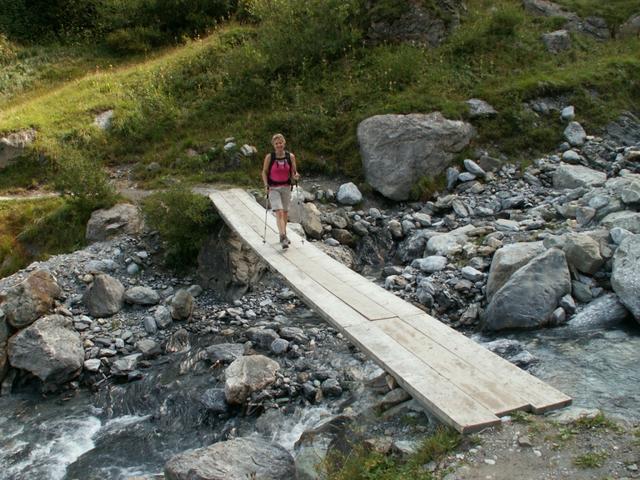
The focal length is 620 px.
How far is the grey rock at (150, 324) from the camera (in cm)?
1171.9
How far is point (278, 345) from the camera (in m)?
10.039
